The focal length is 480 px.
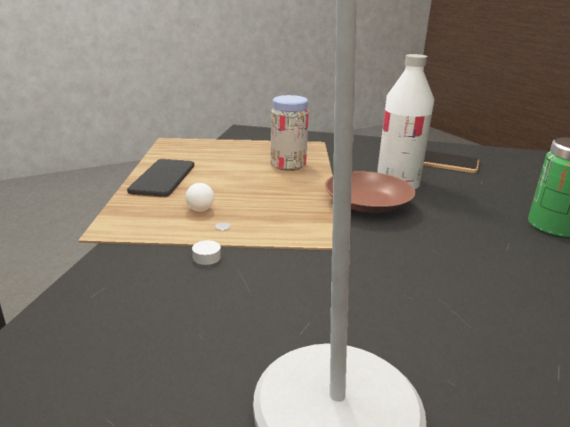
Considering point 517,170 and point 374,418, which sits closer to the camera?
point 374,418

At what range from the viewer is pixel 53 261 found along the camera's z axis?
2106 millimetres

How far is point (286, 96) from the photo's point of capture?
810mm

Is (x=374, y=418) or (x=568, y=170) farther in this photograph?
(x=568, y=170)

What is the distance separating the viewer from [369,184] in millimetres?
752

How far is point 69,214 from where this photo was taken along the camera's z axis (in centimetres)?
251.4

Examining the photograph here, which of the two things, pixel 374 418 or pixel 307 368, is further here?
pixel 307 368

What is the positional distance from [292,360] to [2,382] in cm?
23.9

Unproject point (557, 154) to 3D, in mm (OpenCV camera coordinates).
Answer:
(340, -74, 613)

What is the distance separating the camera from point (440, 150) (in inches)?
37.50

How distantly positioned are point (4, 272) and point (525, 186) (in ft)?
6.635

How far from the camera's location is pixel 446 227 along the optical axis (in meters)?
0.660

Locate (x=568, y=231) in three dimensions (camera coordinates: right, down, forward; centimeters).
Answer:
(36.4, 2.3, 63.1)

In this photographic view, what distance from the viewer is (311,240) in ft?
1.996

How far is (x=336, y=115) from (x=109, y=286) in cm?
33.4

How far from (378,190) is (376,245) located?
0.157 metres

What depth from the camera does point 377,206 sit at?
0.646 meters
